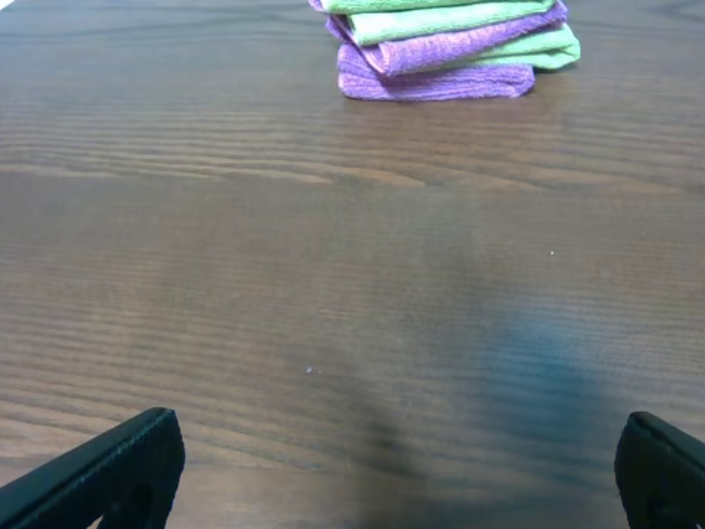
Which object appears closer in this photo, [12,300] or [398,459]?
[398,459]

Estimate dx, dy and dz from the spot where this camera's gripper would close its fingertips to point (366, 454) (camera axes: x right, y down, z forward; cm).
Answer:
(-0.1, 4.8, 11.1)

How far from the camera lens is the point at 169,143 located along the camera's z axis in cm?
37.6

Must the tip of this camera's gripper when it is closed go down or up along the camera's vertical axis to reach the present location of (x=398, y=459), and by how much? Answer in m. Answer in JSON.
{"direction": "down", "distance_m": 0.049}

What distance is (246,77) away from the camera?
0.425m

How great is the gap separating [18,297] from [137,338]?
0.090 m

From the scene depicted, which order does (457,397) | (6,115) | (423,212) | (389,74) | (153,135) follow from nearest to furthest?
(457,397) → (423,212) → (389,74) → (153,135) → (6,115)

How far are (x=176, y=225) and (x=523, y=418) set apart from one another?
0.779ft

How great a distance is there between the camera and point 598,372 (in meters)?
0.212

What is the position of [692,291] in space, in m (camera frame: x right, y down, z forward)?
(0.176, 0.014, 0.230)

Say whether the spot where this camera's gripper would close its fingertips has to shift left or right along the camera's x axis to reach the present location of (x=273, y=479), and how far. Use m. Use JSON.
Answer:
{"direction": "left", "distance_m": 0.040}

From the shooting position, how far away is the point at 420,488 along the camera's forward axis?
0.634ft

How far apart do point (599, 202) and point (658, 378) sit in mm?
115

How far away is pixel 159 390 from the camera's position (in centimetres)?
24.1

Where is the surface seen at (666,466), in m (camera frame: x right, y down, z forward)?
(0.052, 0.034, 0.074)

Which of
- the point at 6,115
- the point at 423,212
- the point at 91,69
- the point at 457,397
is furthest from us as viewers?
the point at 91,69

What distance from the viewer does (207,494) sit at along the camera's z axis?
20.6 cm

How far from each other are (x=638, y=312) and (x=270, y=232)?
0.211 m

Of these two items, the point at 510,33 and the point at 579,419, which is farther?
the point at 510,33

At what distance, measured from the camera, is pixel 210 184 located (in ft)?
1.110

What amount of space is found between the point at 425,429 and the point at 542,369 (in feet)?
0.205

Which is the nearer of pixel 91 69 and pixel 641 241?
pixel 641 241

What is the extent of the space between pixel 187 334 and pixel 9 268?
141 millimetres

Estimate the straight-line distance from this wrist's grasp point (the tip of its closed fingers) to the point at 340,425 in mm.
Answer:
127

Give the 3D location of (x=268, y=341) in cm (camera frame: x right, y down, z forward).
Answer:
(-4.3, 4.0, 24.9)

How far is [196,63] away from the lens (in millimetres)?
453

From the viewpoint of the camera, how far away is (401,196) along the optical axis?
304mm
